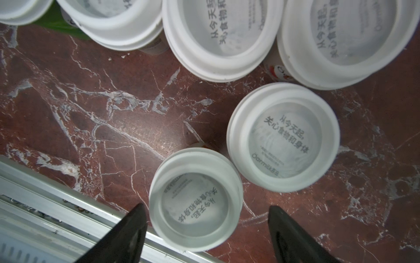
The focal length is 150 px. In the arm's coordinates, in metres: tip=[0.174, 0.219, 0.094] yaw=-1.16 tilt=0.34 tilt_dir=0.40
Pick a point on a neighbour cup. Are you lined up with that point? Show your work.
Neighbour cup: at (283, 136)
Where the gripper would land: (207, 196)
Gap right in the picture ≈ 0.053 m
Gap up in the picture ≈ 0.044 m
Picture right, in the arm's axes = (cos(yaw), sin(yaw)) = (cos(-1.16), sin(-1.16)) = (0.399, -0.917)
Picture up, in the arm's axes = (-sin(yaw), cos(yaw)) = (0.917, 0.399)
Move = gap right · picture right + gap up · picture up = 0.053 · (0.399, -0.917) + 0.044 · (0.917, 0.399) = (0.061, -0.031) m
Target = tip + move = (0.174, 0.219) + (0.061, -0.031) = (0.235, 0.188) m
Distance to move = √(0.061² + (-0.031)²) = 0.068 m
Lined up (within 0.02 m)? 0.068 ≥ 0.02, so no
